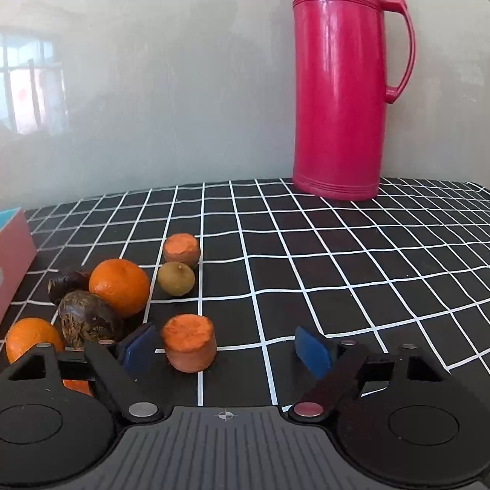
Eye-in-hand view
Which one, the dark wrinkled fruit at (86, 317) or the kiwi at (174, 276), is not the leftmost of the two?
the kiwi
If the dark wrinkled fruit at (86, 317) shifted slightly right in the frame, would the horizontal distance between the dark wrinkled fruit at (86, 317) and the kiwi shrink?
yes
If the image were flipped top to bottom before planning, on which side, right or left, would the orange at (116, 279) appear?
left
